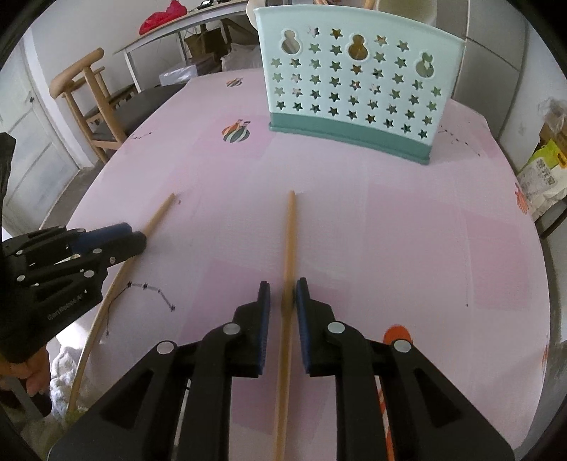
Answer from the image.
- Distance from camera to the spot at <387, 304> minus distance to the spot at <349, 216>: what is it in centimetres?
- about -3.7 cm
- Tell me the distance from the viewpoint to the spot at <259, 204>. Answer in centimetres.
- about 17.0 cm
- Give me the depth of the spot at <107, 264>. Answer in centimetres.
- about 11.5 cm
